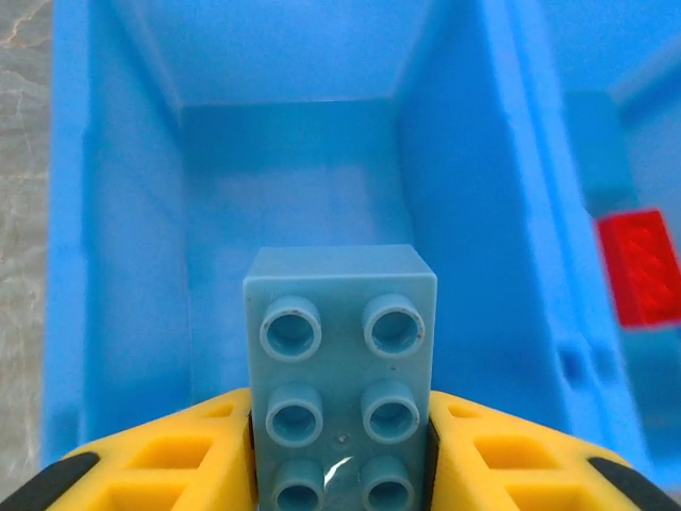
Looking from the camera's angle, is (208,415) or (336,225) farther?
(336,225)

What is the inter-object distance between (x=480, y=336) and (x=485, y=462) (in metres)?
0.102

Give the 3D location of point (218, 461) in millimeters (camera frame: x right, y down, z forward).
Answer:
(-17, 30, 62)

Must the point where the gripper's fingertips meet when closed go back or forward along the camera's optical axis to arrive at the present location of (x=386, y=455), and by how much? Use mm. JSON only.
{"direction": "back", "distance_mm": 17}

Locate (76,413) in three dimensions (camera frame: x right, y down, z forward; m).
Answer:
(-0.069, 0.042, 0.110)

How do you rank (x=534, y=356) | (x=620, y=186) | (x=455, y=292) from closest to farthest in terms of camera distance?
(x=534, y=356) → (x=455, y=292) → (x=620, y=186)

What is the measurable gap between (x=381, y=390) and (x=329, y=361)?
10mm

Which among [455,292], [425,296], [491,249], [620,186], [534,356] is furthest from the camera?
[620,186]

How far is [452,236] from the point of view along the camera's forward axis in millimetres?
178

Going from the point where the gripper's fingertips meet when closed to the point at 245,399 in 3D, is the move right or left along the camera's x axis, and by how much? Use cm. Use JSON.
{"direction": "left", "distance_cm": 1.9}

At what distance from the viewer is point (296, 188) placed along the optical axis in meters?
0.240

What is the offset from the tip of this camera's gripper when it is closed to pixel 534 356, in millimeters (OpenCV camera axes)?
(61, -4, 36)

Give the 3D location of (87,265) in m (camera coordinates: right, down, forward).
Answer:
(-0.072, 0.003, 0.120)

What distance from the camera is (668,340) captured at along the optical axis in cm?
24.3

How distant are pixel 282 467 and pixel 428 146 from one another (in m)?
0.163

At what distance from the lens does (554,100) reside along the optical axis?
0.141 metres

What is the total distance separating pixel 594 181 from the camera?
260 millimetres

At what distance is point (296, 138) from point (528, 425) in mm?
208

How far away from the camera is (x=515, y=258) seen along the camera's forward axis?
137mm

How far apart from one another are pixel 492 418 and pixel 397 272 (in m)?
0.032

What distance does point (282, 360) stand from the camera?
2.72 inches

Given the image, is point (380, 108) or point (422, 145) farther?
point (380, 108)

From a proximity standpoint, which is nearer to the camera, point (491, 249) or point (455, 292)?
point (491, 249)

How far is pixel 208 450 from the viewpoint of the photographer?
0.213 feet

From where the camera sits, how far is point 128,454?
6.3cm

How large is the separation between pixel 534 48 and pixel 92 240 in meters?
0.160

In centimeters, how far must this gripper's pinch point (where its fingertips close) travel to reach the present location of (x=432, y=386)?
12.0
